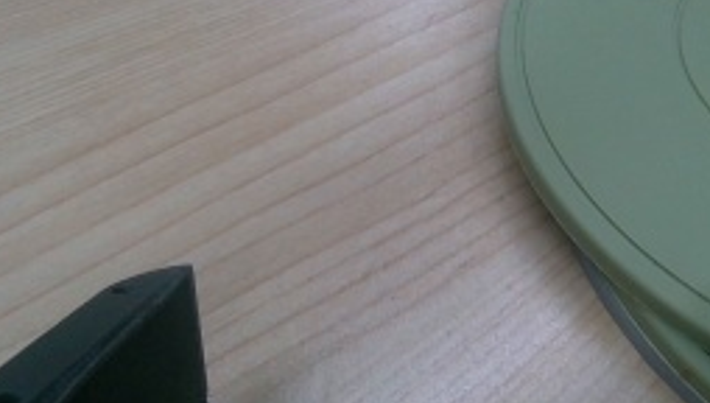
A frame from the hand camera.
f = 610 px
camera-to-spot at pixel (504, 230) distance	13 centimetres
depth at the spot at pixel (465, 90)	15 centimetres
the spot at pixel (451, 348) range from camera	11 centimetres
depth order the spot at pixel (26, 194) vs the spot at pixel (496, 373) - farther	the spot at pixel (26, 194)
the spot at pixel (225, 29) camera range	17 centimetres
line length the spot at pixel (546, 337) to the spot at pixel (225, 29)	12 centimetres
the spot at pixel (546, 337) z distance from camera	11 centimetres
